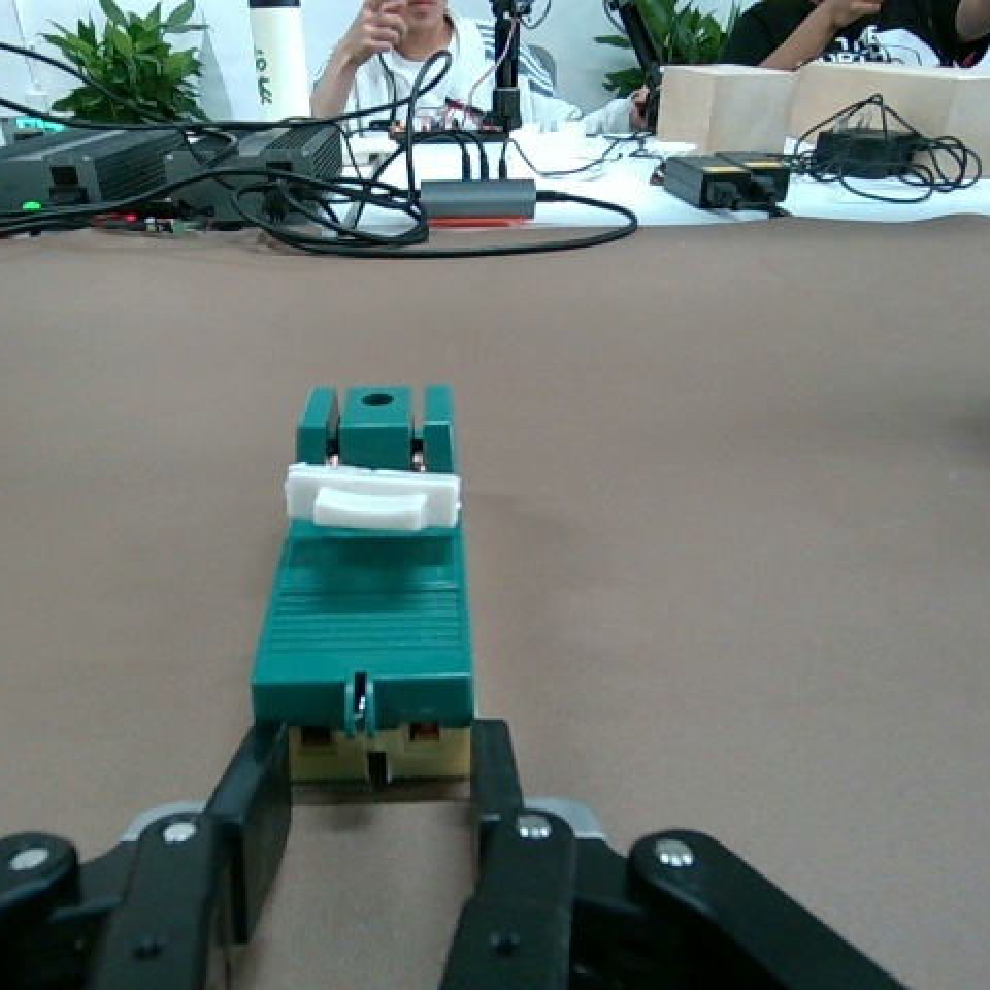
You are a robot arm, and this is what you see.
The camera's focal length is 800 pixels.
[request] Length of the white slider (longest side)?
[1] 7.3 cm
[2] 1.1 cm
[3] 3.9 cm
[4] 2.0 cm
[reply] [3] 3.9 cm
[request] distance from camera to the white slider?
[1] 8.4 cm
[2] 17.2 cm
[reply] [2] 17.2 cm
